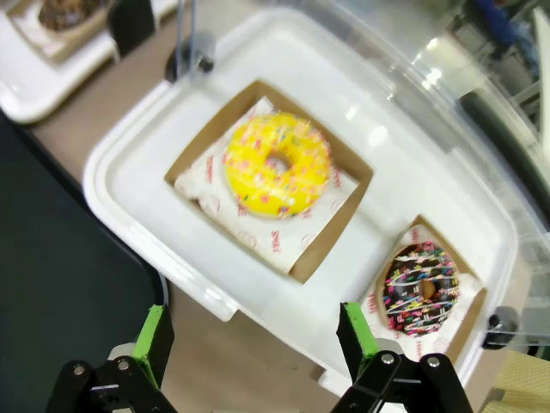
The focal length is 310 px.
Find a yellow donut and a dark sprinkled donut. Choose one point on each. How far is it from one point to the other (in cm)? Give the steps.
Yellow donut: at (271, 193), depth ≈ 25.1 cm
Dark sprinkled donut: at (421, 283), depth ≈ 26.8 cm
Difference across the image ≈ 16.4 cm
Depth difference = 26.8 - 25.1 = 1.7 cm
Total distance = √(difference across the image² + depth difference²) = √(16.4² + 1.7²) = 16.5 cm
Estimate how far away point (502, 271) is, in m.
0.33
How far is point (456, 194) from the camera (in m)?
0.35
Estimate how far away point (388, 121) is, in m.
0.34
